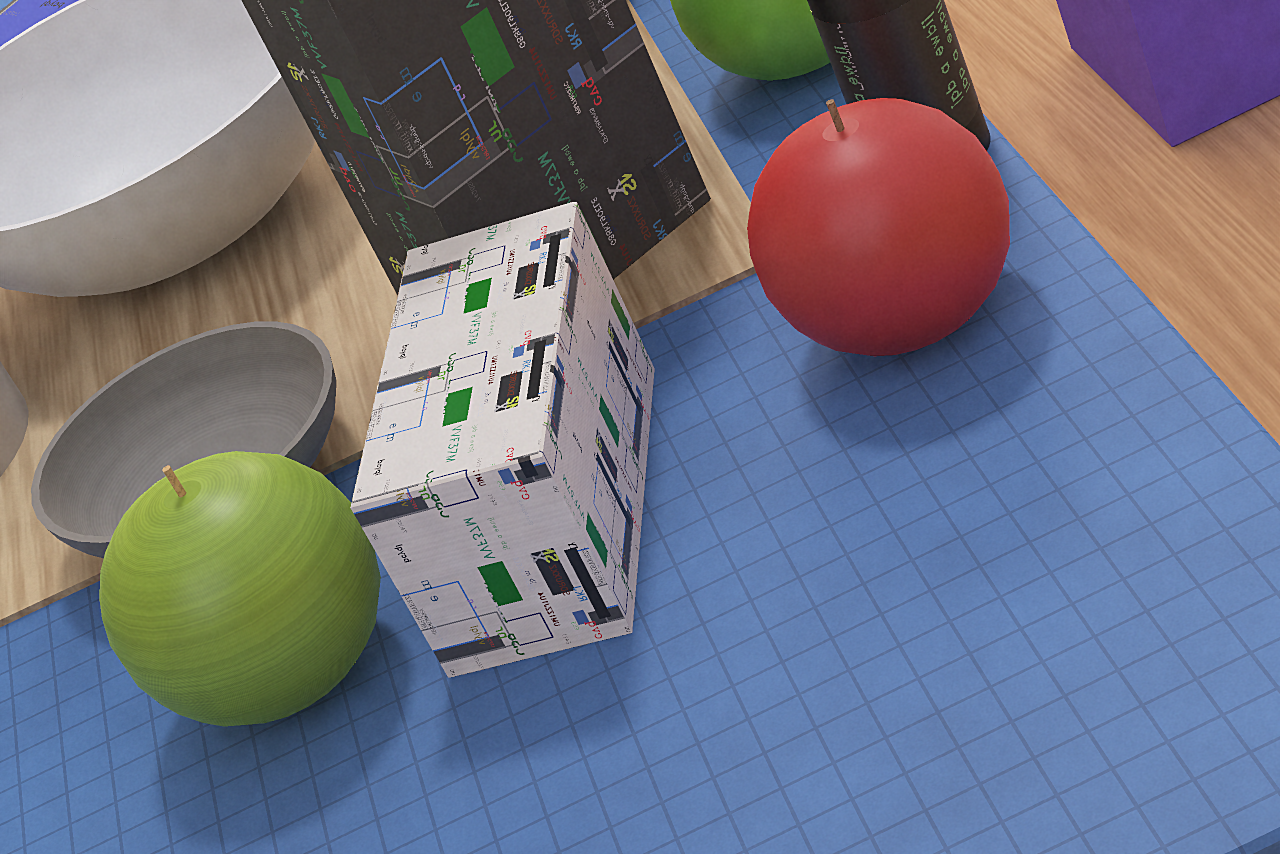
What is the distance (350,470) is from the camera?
86.6 cm

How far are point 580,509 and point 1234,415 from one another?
0.186m

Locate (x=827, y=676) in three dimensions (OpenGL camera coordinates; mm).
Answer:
(51, -68, -701)

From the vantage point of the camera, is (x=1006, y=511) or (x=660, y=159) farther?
(x=660, y=159)

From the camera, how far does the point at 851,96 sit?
857mm

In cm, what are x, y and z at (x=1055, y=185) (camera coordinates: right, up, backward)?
(38.8, 22.6, -240.3)

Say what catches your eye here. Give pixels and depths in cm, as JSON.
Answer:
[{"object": "box", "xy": [510, 444], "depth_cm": 71.4}]

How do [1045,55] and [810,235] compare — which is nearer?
[810,235]

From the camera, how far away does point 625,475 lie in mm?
779

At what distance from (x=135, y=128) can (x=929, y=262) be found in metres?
0.458

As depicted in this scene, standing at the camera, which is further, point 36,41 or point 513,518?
point 36,41

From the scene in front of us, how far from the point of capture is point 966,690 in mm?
677

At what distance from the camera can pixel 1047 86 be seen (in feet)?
8.335

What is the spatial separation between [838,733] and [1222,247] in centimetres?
163.5

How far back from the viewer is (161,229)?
0.952 m

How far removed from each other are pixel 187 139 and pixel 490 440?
0.417 metres

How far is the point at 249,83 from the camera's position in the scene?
107.9cm

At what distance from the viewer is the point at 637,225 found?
2.923ft
